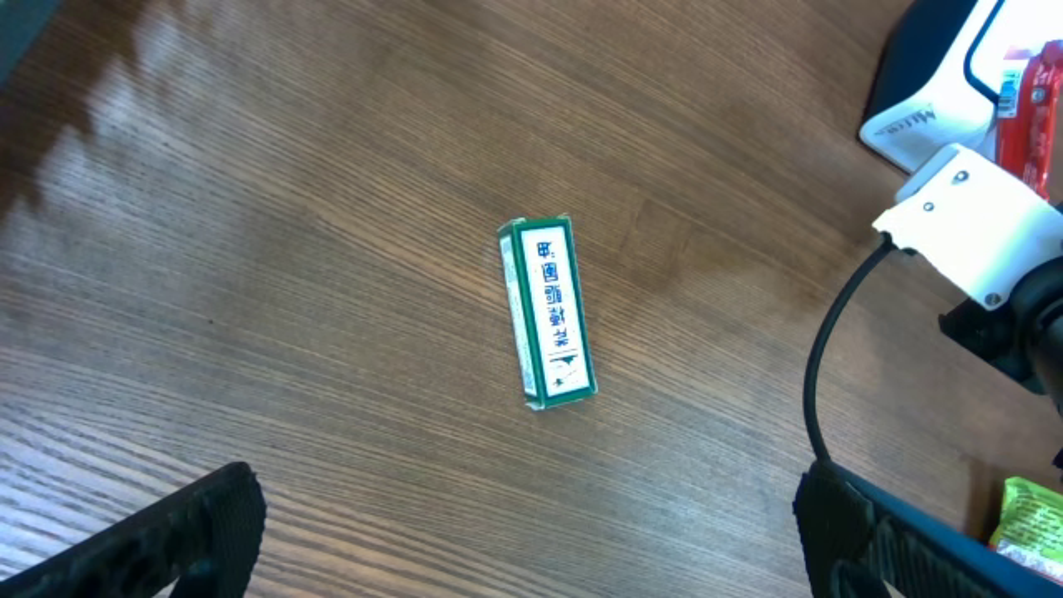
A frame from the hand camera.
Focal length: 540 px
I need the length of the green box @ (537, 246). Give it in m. 0.092 m
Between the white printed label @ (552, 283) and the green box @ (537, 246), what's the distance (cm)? 2.0 cm
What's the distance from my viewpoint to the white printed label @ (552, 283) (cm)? 27.2 cm
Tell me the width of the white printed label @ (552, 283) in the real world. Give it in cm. 2.2 cm
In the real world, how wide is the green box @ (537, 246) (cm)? 3.6 cm
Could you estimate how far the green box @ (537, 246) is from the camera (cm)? 27.0 cm
